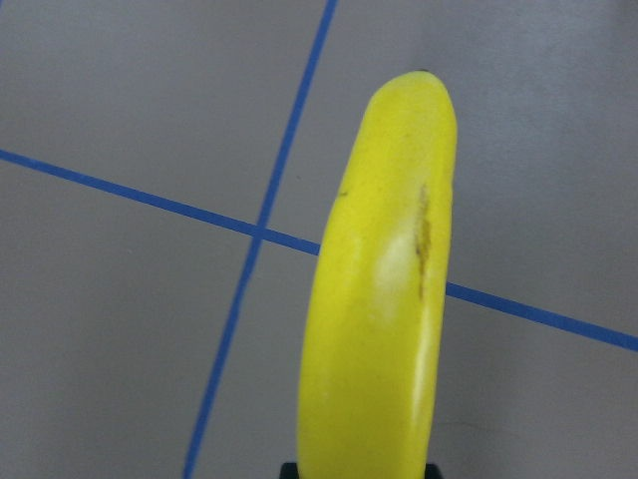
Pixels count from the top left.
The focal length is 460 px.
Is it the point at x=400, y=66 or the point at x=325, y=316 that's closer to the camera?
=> point at x=325, y=316
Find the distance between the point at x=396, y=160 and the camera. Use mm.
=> 137
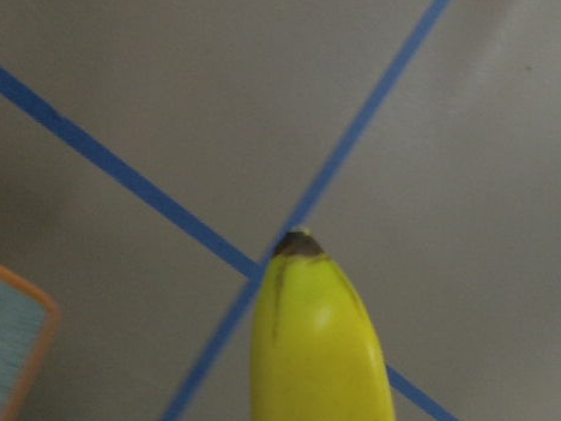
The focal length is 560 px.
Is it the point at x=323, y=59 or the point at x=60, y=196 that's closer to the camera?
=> point at x=60, y=196
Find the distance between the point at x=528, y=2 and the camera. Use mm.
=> 371
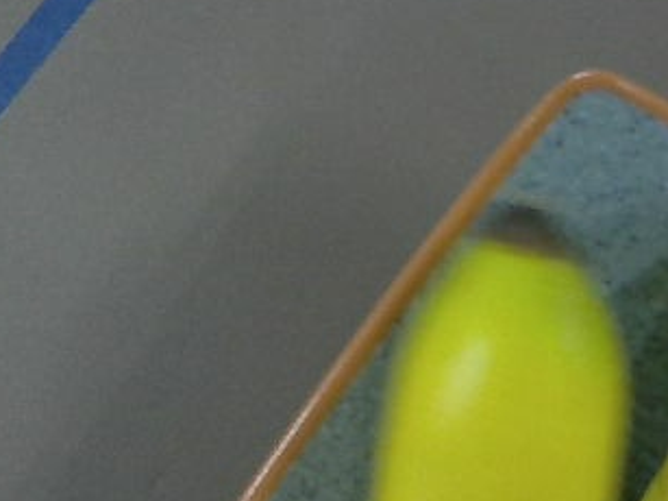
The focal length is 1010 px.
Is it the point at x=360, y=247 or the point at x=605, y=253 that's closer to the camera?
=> point at x=605, y=253
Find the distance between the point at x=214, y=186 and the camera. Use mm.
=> 249
